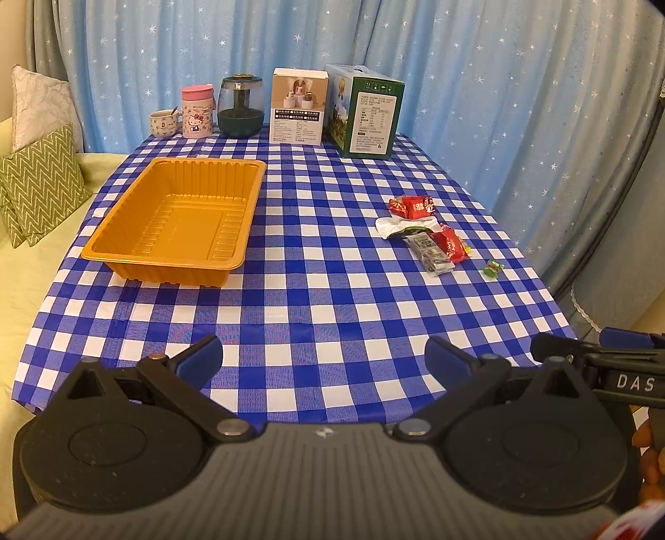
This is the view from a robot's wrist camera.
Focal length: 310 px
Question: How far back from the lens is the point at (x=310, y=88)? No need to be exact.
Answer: 67 cm

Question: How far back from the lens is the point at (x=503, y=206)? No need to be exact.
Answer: 114 cm

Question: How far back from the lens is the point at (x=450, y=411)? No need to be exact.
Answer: 6 cm

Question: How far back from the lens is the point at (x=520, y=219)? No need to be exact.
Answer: 110 cm

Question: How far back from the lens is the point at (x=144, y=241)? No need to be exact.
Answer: 42 cm

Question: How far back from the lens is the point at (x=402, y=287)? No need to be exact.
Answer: 42 cm

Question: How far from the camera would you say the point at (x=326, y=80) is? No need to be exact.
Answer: 65 cm

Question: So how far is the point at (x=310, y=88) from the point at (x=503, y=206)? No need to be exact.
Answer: 94 cm

